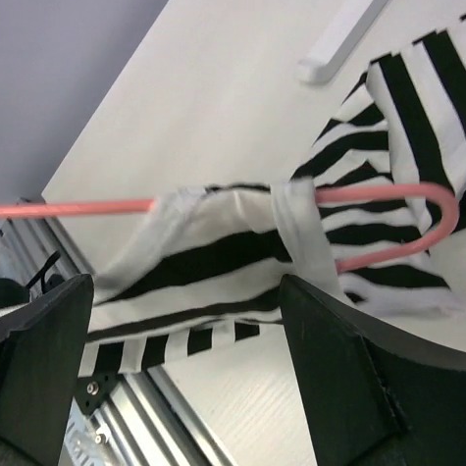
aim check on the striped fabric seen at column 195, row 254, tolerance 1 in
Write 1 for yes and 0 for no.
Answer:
1
